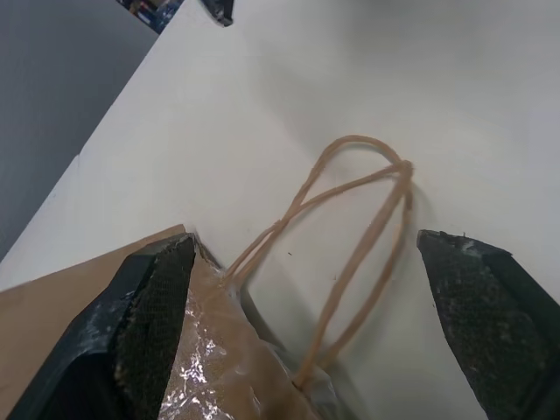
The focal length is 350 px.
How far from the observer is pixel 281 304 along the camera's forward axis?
0.506ft

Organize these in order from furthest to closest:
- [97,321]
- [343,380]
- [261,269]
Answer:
1. [261,269]
2. [343,380]
3. [97,321]

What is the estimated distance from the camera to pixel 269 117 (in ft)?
0.72

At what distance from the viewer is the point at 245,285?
0.17m

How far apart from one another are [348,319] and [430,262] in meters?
0.05

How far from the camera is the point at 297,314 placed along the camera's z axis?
146 millimetres

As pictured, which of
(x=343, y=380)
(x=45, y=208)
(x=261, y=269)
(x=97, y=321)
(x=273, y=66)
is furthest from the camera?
(x=45, y=208)

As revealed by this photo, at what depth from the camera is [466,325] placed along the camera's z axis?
7.8cm

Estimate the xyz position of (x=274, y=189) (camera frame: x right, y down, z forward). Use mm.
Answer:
(-3, -13, 189)

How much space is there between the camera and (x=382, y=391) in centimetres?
11.2

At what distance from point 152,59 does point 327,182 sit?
14.77 inches

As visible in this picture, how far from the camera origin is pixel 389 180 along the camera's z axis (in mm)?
144

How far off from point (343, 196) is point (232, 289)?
7.3 cm

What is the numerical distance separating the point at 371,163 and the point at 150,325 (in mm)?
117

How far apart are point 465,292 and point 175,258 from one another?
70mm

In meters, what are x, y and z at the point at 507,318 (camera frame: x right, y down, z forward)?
(0.044, 0.020, 0.065)

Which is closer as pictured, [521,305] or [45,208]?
[521,305]

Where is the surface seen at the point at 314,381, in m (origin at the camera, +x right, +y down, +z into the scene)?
(0.013, 0.062, 0.127)

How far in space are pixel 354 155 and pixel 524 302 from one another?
0.11 meters

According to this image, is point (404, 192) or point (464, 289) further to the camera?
point (404, 192)

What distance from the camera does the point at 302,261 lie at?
15.8cm

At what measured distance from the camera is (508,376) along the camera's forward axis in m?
0.07

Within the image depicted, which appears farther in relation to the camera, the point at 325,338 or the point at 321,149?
the point at 321,149
